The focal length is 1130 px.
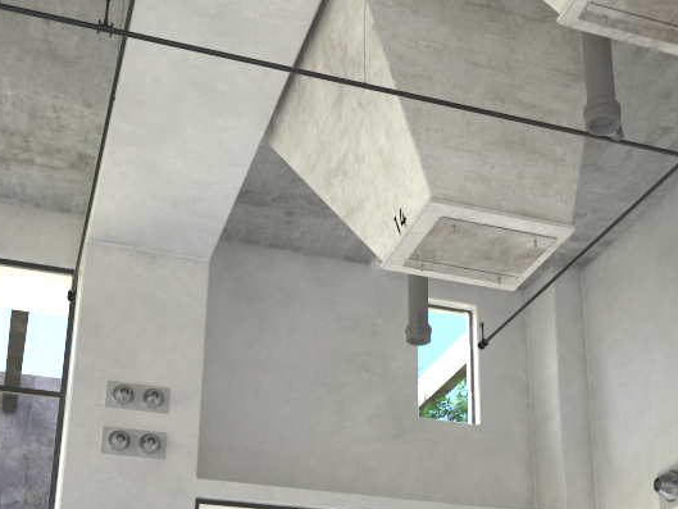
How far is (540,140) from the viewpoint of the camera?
29.5 ft

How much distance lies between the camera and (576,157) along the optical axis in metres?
9.04

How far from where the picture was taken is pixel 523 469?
47.3 feet

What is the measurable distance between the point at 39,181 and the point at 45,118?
1.30 metres

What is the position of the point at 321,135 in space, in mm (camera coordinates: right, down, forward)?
(-149, -1030, 10236)

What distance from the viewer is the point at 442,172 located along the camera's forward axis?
8560 mm

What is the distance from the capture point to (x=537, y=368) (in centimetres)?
1494

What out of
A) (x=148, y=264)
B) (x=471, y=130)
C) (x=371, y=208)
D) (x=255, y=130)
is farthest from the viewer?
(x=148, y=264)

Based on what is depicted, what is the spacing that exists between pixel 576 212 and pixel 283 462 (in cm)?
470

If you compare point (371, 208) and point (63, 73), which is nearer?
point (371, 208)

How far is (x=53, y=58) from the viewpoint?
11.6 metres

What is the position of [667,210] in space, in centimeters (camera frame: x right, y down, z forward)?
(389, -52, 1335)

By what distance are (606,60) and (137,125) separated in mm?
5314

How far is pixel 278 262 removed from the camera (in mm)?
14760

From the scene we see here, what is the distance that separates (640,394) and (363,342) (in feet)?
11.8

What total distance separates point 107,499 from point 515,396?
18.8 ft

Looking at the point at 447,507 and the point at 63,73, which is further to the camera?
the point at 447,507

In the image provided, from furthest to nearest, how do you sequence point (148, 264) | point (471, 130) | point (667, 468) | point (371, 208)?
point (148, 264) → point (667, 468) → point (371, 208) → point (471, 130)

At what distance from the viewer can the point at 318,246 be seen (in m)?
14.8

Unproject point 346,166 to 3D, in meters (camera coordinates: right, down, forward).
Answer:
(0.07, -0.73, 9.80)

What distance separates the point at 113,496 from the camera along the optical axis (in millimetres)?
11920

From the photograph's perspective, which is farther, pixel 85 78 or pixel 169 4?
pixel 85 78

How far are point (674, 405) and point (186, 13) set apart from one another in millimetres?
6716
